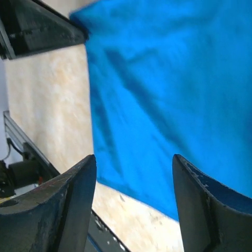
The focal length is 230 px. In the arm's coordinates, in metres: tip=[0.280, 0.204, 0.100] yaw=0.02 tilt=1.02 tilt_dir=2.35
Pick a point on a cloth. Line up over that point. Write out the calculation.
Cloth: at (191, 94)
Going straight down, the gripper lands at: (204, 138)
Gap right in the picture ≈ -0.014 m
Gap up in the picture ≈ 0.037 m
Picture right, in the arm's axes = (cos(yaw), sin(yaw)) = (cos(0.02), sin(0.02)) = (1.000, 0.020)
Picture up, in the arm's axes = (-sin(yaw), cos(yaw)) = (-0.020, 1.000)
Move = gap right × picture right + gap up × picture up = -0.014 × (1.000, 0.020) + 0.037 × (-0.020, 1.000) = (-0.015, 0.037) m
New position = tip + move = (0.280, 0.204) + (-0.015, 0.037) = (0.265, 0.241) m
Length of the move = √((-0.015)² + 0.037²) = 0.040 m
Lined up before the move (within 0.02 m)? 0.040 ≥ 0.02, so no
